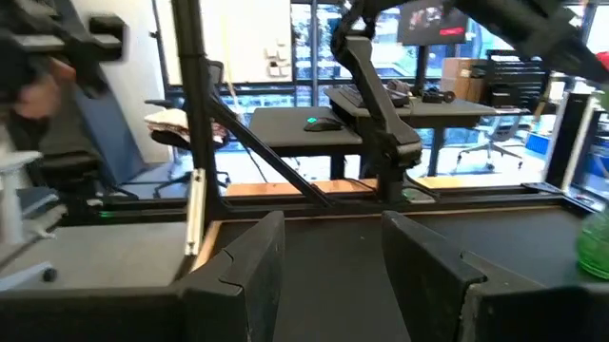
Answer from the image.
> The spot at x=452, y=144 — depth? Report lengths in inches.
139.3 in
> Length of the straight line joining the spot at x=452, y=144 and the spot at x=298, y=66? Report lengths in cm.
194.0 cm
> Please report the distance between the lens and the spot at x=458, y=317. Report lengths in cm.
6.3 cm
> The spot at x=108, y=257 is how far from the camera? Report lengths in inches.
19.5 in
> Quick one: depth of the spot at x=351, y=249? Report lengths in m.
0.507 m
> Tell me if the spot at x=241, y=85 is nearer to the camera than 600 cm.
yes
